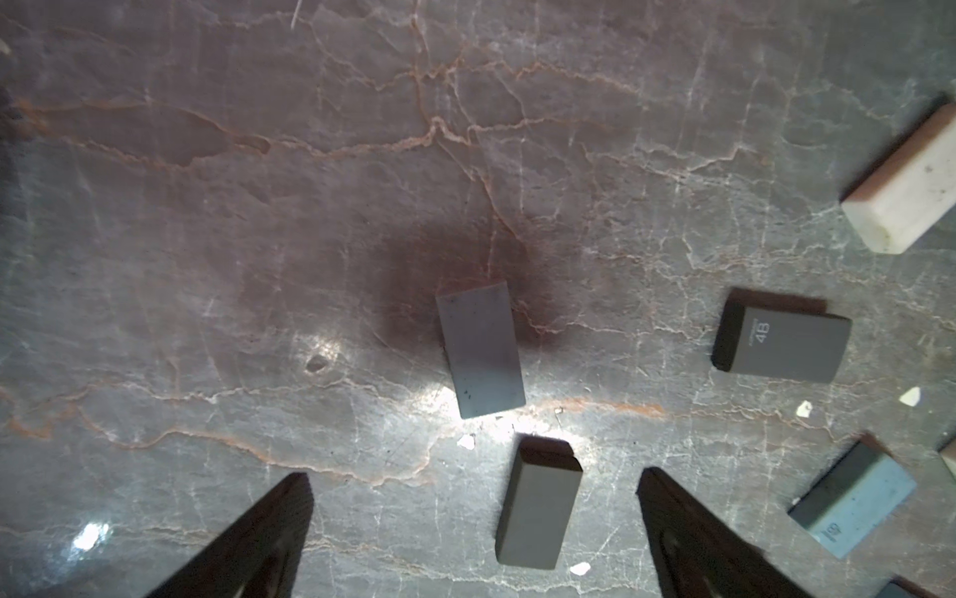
The lateral shift required before the jaws line up with the dark grey eraser is 2.5 centimetres right.
Along the gripper's pointing direction, the dark grey eraser lies ahead of the fingertips by 2.0 centimetres.
